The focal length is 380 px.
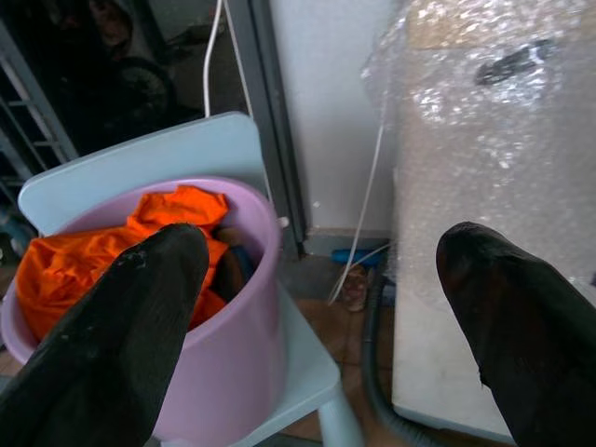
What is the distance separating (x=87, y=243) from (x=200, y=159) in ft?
0.736

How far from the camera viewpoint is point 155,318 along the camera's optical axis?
70 mm

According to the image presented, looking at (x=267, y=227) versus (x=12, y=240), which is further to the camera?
(x=12, y=240)

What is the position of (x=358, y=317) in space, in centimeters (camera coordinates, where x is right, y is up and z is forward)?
(16.5, -27.2, 107.9)

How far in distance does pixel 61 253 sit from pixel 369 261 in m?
0.839

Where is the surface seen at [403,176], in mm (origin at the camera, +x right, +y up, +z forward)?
(107, 48, 395)

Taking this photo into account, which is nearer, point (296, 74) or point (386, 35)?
point (386, 35)

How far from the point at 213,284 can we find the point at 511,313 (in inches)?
18.00

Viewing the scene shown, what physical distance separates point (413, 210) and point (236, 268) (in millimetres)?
234

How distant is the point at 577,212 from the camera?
336 millimetres

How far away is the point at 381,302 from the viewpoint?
109.0cm

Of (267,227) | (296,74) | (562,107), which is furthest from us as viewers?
(296,74)

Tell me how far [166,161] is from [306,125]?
47.8 cm

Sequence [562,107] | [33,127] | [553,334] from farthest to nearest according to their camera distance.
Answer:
[33,127] → [562,107] → [553,334]

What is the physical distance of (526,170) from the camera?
1.093 feet

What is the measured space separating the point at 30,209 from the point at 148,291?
0.638 meters

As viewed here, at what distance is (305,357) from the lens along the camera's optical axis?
2.267 ft

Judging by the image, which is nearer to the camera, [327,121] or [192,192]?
[192,192]

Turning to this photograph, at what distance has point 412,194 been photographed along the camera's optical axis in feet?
1.314

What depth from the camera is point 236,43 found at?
864 millimetres

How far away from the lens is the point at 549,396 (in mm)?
64

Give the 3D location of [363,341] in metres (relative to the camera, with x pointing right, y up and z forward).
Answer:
(0.165, -0.315, 0.996)

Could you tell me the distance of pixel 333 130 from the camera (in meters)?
1.002
